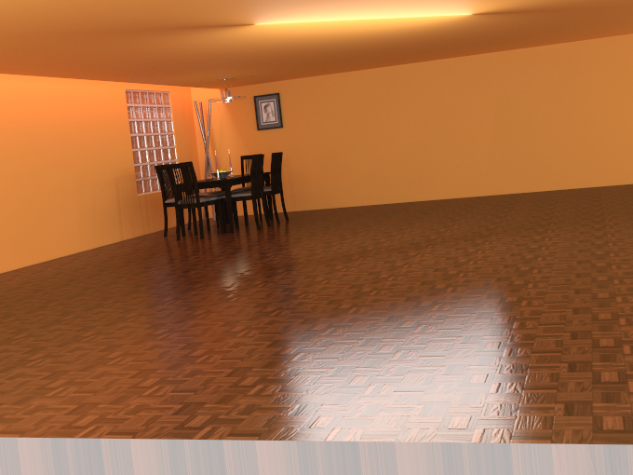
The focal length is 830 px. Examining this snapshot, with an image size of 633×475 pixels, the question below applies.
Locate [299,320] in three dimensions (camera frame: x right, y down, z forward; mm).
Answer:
(-83, 403, 4041)

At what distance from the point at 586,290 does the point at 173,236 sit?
5.95 m

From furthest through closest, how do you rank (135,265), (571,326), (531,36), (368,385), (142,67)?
(531,36) > (142,67) > (135,265) > (571,326) > (368,385)

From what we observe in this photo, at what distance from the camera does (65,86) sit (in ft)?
27.7

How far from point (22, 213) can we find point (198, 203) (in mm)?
1719

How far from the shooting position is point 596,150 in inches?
377

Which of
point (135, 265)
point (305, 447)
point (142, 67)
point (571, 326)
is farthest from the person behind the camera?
point (142, 67)

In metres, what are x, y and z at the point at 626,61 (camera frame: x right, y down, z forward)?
(3.56, -2.01, 9.33)

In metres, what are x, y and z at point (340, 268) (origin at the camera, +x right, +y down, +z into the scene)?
(0.16, 0.21, 5.54)

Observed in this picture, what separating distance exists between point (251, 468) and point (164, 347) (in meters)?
1.41

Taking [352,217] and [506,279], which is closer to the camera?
[506,279]

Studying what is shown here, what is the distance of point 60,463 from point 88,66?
197 inches

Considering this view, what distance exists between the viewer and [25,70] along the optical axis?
685 cm

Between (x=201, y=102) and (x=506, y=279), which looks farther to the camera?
(x=201, y=102)

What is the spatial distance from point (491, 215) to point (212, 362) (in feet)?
16.0

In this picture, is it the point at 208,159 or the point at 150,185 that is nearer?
the point at 150,185

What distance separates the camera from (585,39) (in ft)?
30.8

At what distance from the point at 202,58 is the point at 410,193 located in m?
3.90

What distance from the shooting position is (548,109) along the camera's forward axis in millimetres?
9675

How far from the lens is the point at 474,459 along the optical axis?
226 centimetres

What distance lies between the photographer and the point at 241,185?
36.3 feet

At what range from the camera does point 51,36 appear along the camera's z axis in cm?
529

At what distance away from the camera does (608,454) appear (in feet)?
7.03
